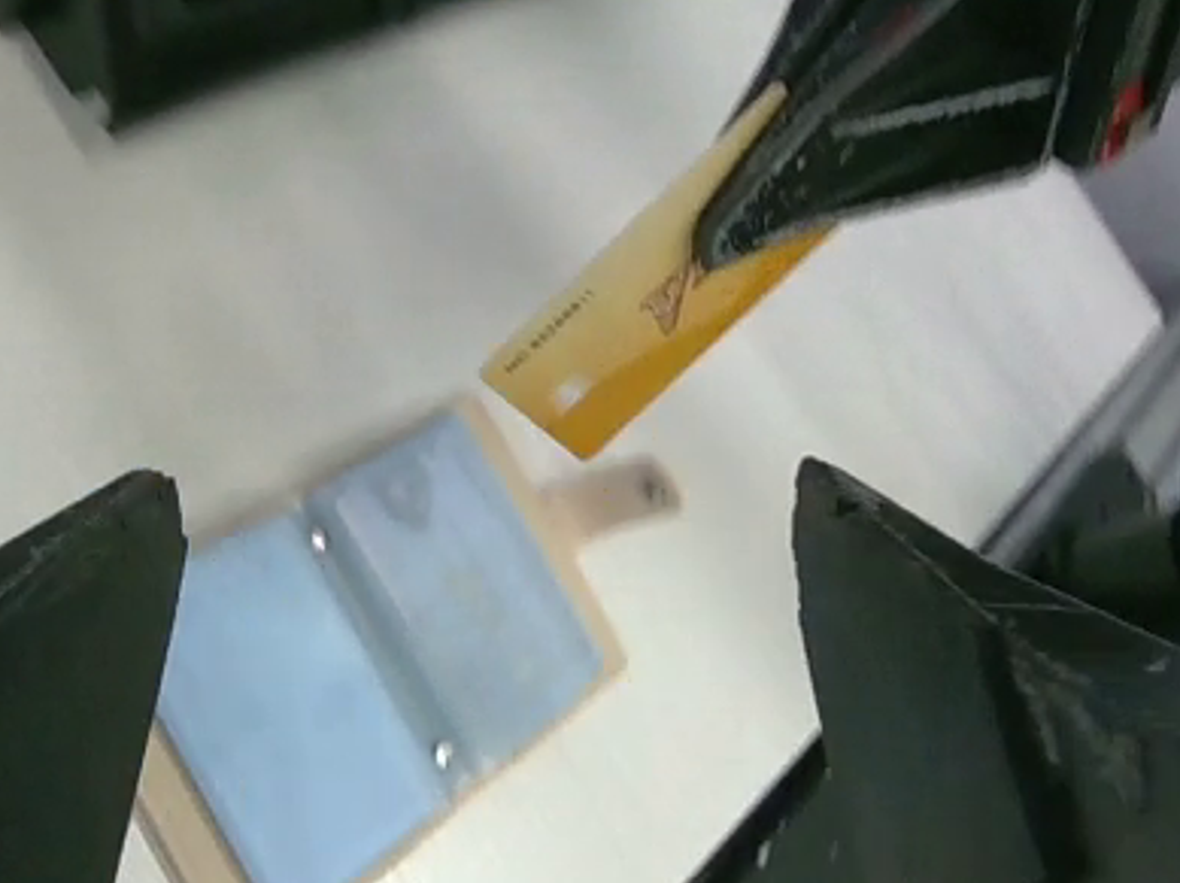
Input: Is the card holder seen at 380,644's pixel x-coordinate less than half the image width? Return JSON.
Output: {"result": "yes"}
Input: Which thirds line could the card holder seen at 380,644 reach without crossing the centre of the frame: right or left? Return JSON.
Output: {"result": "left"}
